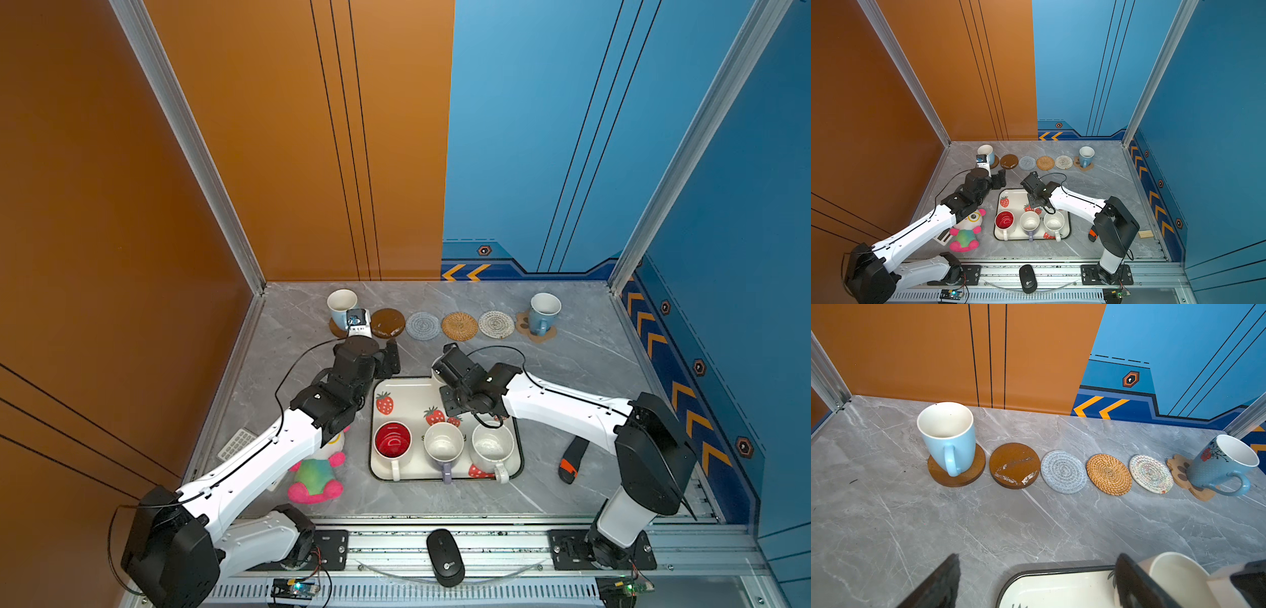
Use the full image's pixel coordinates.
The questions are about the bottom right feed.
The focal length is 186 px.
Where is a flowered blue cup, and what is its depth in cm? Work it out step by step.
Pixel: (1218, 465)
Opposite edges: (1213, 490), (1233, 437)
Size in pixels = √((1233 - 1213)² + (490 - 437)²) = 57 px
Actual size ≈ 11.8 cm
Distance from the camera = focal length · actual size / size in pixels = 186 · 11.8 / 57 = 38.5 cm
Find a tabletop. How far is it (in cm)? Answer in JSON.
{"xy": [895, 511], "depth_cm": 31.3}
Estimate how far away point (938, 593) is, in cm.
7.4
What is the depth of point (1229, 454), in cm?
41.1
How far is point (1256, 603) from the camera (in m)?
0.122
